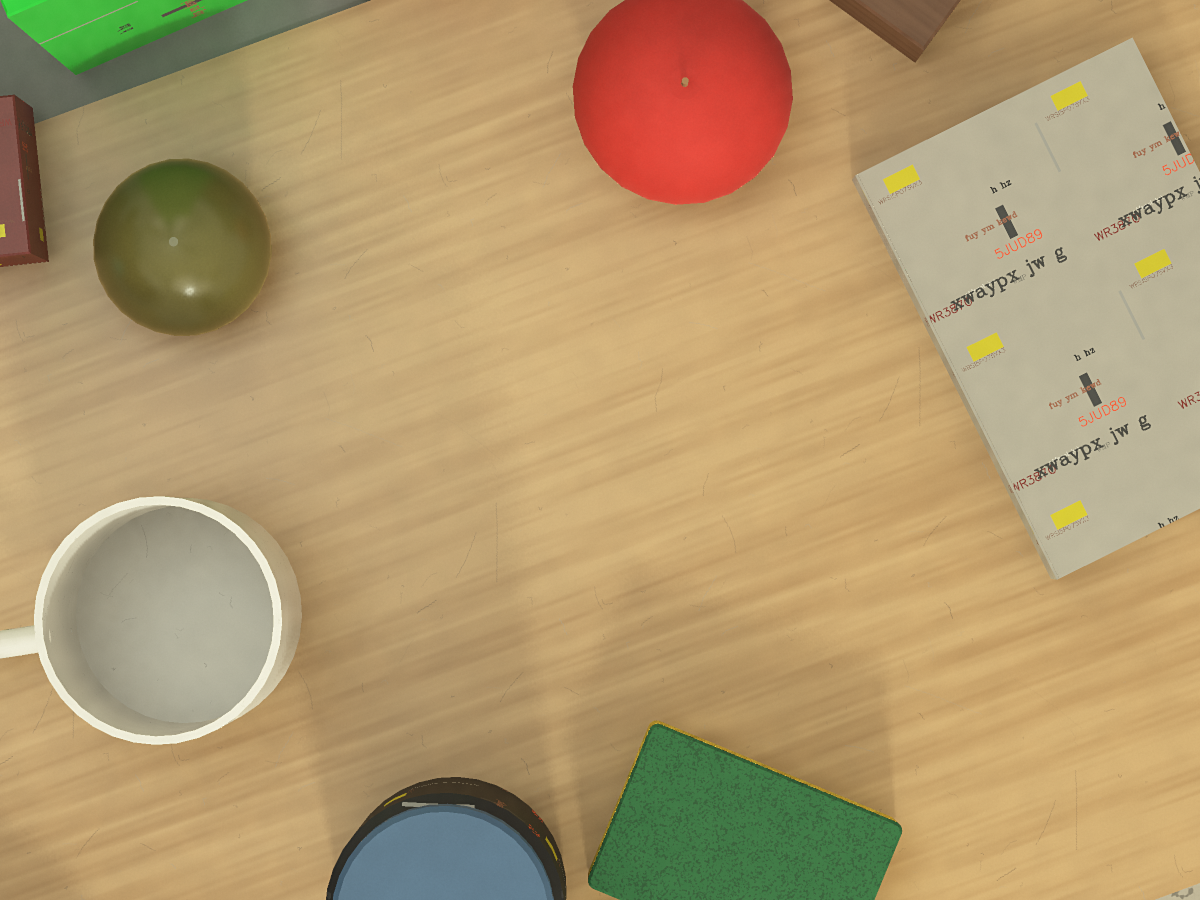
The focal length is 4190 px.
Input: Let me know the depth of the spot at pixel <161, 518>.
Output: 1.60 metres
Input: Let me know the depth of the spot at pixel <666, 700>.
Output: 1.61 metres
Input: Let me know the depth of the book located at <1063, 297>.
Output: 1.59 metres
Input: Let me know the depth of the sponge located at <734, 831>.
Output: 1.57 metres
